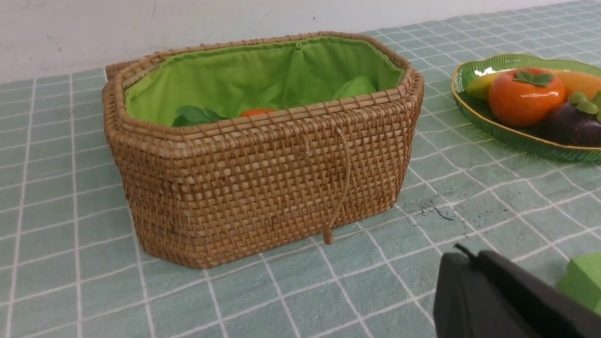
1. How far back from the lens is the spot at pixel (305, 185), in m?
Its depth is about 0.357 m.
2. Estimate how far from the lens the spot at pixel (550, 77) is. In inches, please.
Approximately 21.4 in.
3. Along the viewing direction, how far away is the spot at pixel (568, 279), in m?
The spot at pixel (568, 279) sits about 0.336 m away.
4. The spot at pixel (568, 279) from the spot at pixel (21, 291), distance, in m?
Roughly 0.422 m in a straight line.
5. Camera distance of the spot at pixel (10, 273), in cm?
About 36.0 cm from the camera.
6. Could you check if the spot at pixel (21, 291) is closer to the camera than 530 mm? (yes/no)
Yes
